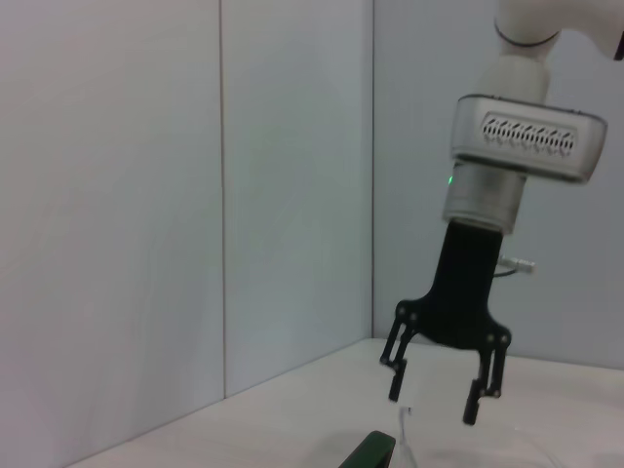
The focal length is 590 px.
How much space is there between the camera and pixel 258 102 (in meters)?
0.70

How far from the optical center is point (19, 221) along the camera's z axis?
18.14 inches

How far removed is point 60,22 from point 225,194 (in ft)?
0.81

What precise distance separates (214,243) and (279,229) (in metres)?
0.12

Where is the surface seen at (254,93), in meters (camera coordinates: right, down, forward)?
(-0.059, -0.168, 0.694)

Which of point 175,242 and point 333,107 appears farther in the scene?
point 333,107

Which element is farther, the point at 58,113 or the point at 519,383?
the point at 519,383

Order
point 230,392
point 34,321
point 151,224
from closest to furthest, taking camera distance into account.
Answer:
point 34,321
point 151,224
point 230,392

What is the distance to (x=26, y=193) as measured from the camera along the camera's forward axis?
46.4 cm

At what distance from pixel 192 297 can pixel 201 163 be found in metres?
0.14

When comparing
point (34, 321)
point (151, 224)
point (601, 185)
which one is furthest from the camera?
point (601, 185)

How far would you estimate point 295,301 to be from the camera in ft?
2.62

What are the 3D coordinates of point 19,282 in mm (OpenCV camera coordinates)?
(-221, 35, 464)

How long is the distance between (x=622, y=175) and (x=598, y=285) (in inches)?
6.00

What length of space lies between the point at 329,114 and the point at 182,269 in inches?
13.52

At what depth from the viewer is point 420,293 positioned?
37.23 inches

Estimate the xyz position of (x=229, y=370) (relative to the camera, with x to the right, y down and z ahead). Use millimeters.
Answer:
(-88, 155, 691)

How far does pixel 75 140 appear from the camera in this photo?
19.59 inches

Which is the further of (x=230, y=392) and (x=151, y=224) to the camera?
(x=230, y=392)

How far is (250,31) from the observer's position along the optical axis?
68.2cm

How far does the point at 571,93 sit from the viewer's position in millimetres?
808

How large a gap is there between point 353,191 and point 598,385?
0.42 meters

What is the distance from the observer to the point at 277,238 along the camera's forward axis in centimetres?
74.9
